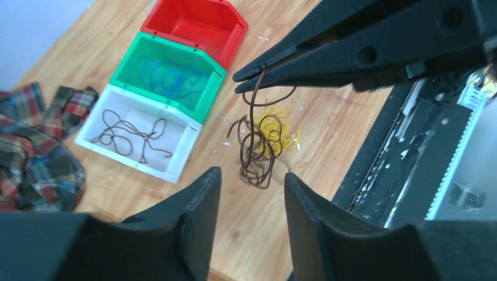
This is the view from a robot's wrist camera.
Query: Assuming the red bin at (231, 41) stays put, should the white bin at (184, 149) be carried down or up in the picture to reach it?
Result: up
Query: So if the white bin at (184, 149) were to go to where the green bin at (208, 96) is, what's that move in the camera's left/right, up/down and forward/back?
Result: 3.8 centimetres to the right / 10.1 centimetres up / 2.5 centimetres forward
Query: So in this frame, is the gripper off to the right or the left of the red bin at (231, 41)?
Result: right
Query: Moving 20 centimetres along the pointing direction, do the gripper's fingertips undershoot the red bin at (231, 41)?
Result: yes
